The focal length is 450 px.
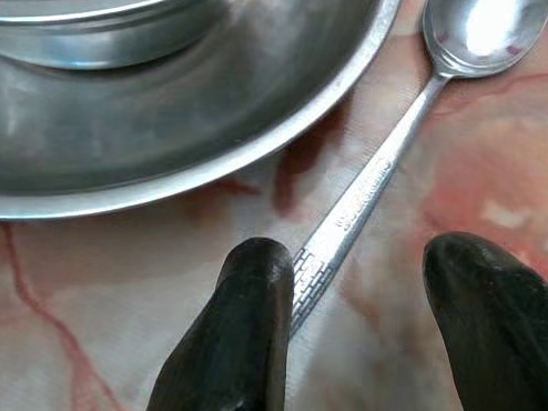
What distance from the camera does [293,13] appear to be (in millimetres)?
144

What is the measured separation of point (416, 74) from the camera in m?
0.15

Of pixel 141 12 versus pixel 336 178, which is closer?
pixel 141 12

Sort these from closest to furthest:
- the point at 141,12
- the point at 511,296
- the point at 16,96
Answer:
the point at 511,296, the point at 141,12, the point at 16,96

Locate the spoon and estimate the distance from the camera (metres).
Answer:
(372,193), 0.132 metres

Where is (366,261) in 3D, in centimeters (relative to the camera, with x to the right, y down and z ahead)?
(2.6, 1.6, 12.5)

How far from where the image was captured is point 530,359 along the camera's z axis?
5.8cm

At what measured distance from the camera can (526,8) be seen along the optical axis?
5.46 inches

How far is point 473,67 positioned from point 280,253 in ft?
0.31

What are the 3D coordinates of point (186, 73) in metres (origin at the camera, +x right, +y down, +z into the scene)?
(-0.027, -0.040, 0.138)

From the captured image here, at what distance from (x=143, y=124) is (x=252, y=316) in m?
0.08

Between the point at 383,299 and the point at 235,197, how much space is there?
0.05 m

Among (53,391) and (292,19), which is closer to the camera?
(53,391)

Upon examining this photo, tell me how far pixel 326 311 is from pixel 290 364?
0.056 feet

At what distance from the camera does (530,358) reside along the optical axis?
2.28 inches

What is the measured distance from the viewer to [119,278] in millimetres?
119

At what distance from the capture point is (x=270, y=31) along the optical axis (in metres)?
0.14

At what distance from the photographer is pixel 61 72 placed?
0.13m
